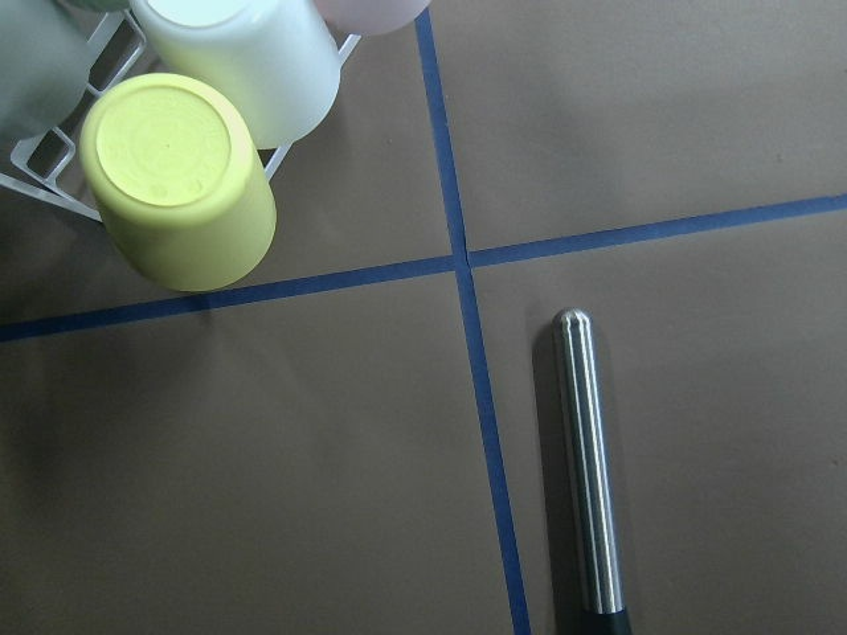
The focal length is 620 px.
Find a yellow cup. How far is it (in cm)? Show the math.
Location: (172, 166)
Edges: (100, 211), (256, 152)
Size in the image = sqrt((256 - 100)^2 + (211 - 152)^2) = 167 px
Real size: about 5.8 cm
Distance = focal length * real size / size in the image = 620 * 5.8 / 167 = 21.5 cm
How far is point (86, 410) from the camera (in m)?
0.36
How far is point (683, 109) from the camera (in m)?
0.38
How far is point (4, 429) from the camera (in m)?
0.36
